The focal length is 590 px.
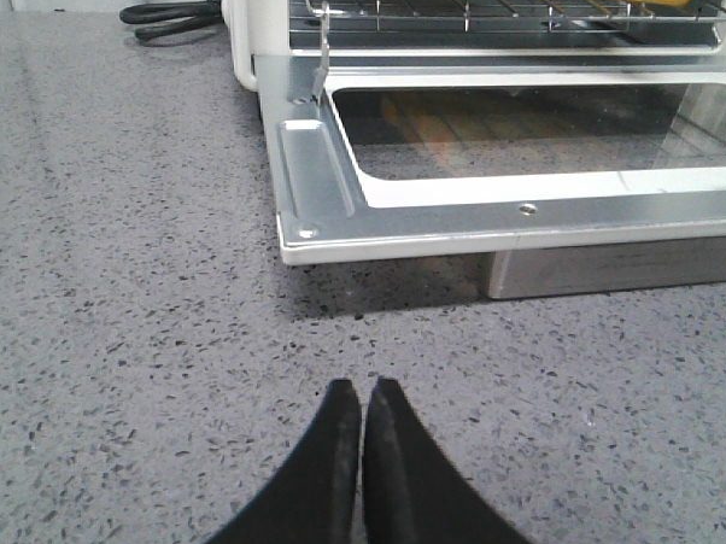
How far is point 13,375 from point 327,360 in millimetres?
93

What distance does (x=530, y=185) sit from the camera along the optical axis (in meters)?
0.210

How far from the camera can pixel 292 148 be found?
0.223m

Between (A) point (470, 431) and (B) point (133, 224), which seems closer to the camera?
(A) point (470, 431)

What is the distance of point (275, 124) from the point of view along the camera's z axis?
238 millimetres

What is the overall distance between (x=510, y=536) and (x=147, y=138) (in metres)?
0.296

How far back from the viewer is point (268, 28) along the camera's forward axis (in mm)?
284

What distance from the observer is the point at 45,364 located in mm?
183

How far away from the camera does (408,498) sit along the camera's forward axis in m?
0.074

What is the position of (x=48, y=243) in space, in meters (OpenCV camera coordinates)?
(-0.122, -0.011, 0.234)

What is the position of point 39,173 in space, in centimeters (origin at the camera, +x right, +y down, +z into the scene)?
(-15.2, -4.6, 28.0)

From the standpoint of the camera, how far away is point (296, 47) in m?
0.296

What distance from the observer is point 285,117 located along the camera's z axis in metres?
0.243

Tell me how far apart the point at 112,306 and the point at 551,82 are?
247 mm

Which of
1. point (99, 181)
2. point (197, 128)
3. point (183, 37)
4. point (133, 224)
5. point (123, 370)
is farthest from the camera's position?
point (183, 37)

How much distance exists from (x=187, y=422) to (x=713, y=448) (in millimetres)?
142

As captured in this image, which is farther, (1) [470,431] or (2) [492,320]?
(2) [492,320]
